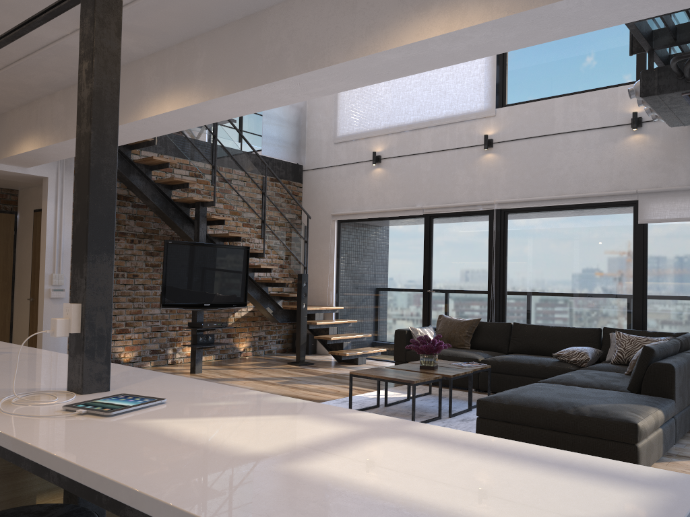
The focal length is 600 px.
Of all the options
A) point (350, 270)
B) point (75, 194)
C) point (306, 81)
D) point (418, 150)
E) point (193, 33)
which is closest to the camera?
point (75, 194)

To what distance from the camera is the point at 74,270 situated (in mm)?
1993

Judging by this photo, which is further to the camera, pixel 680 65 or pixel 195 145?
pixel 195 145

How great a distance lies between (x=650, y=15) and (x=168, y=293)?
209 inches

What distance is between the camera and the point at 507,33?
8.78 feet

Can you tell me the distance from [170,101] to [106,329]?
245cm

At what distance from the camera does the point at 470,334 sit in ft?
22.5

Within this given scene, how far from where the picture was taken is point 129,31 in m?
3.82

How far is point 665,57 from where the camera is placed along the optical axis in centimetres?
454

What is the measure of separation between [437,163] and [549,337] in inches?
110

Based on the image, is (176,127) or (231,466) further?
(176,127)

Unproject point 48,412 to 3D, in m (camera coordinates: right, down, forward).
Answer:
(-0.83, 0.41, 1.68)

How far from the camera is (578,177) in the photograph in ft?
22.1

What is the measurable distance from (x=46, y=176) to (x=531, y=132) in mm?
5506

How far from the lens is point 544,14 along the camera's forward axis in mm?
2475

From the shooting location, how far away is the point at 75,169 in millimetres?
2011

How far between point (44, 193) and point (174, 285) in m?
1.72

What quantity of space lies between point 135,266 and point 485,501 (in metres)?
6.77

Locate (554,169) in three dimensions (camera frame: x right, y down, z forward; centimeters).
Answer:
(243, -114, 692)

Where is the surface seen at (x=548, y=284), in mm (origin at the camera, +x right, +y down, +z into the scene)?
(2383, 196, 7009)

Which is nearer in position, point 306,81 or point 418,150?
point 306,81

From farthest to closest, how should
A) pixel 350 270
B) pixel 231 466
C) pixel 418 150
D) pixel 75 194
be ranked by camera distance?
1. pixel 350 270
2. pixel 418 150
3. pixel 75 194
4. pixel 231 466

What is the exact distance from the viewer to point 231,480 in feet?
3.73
